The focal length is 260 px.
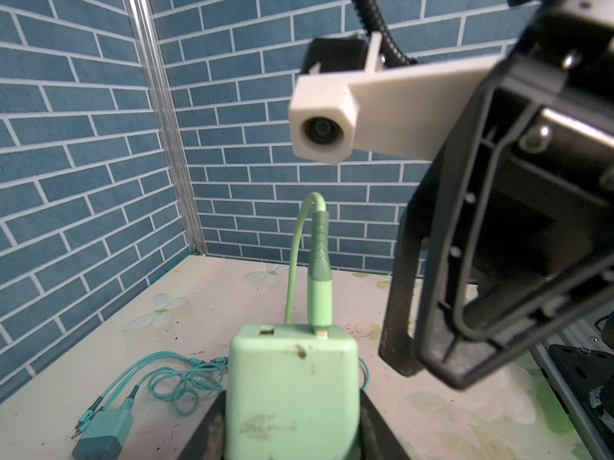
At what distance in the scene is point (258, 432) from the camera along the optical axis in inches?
2.70

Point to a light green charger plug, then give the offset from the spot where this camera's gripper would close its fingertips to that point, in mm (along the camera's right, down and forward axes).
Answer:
(292, 382), offset (3, -17, -18)

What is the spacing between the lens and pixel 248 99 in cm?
56.8

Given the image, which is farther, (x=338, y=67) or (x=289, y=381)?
(x=338, y=67)

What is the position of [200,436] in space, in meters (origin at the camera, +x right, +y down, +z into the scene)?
(-0.030, 0.053, 0.065)

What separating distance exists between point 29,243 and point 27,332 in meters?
0.133

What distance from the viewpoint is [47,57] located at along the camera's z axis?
0.393m

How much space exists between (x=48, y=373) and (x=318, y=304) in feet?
1.724

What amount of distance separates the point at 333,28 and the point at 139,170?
1.552ft

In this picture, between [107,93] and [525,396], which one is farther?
[107,93]

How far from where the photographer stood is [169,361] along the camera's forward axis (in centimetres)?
37.5

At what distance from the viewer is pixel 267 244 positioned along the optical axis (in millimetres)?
705

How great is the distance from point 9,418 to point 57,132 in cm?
39.9

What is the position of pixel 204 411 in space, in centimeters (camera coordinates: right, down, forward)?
(-13.1, 21.7, 30.6)

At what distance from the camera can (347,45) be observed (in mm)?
132

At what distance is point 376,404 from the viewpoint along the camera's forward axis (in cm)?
31.3

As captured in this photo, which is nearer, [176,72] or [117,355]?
[117,355]

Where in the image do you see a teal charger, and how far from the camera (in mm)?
[102,434], 256 mm

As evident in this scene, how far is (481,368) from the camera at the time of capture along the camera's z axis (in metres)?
0.070

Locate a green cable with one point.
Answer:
(316, 279)
